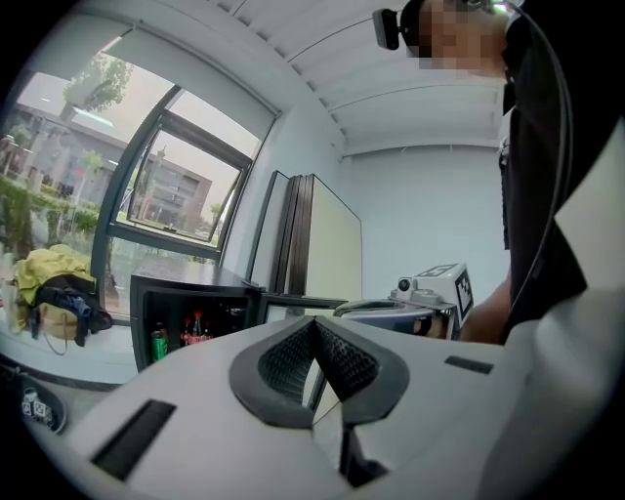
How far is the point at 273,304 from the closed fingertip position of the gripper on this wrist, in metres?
0.415

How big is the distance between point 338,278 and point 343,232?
392mm

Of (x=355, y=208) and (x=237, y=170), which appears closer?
(x=237, y=170)

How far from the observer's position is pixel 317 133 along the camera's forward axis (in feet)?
4.822

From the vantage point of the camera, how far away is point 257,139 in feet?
3.788

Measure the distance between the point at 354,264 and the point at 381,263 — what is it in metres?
0.297

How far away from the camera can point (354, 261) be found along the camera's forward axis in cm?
135.5

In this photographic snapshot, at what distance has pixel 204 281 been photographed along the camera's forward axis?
380 millimetres

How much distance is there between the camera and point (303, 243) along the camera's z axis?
2.878 feet

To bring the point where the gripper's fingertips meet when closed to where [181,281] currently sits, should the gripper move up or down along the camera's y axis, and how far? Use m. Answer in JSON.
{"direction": "down", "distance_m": 0.035}

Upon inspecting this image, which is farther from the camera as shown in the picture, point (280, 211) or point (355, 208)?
point (355, 208)

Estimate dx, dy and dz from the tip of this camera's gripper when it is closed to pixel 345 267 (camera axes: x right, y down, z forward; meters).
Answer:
(0.256, 0.103, 1.088)

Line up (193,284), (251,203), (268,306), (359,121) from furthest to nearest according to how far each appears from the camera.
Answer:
(359,121), (251,203), (268,306), (193,284)

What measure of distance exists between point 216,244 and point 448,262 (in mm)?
2055

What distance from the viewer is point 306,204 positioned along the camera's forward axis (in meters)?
0.941

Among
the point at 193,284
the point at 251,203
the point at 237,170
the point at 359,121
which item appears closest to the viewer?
the point at 193,284

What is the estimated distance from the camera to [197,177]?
3.224 ft

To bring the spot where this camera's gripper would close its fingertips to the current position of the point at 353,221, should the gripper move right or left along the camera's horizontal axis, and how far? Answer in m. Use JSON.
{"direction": "right", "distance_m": 0.390}

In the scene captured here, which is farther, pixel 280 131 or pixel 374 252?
pixel 374 252

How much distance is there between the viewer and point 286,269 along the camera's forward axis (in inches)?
36.03

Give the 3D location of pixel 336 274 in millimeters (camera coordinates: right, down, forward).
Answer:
(172, 199, 1076)

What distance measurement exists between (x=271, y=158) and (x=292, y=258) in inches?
33.26

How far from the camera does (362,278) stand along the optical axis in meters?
1.481

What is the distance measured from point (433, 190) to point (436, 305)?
1.702 meters

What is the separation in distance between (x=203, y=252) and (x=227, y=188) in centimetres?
61.7

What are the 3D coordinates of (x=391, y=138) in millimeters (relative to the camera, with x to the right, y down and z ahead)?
(983, -1395, 1482)

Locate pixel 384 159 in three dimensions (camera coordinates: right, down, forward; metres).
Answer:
(0.899, -1.125, 1.601)
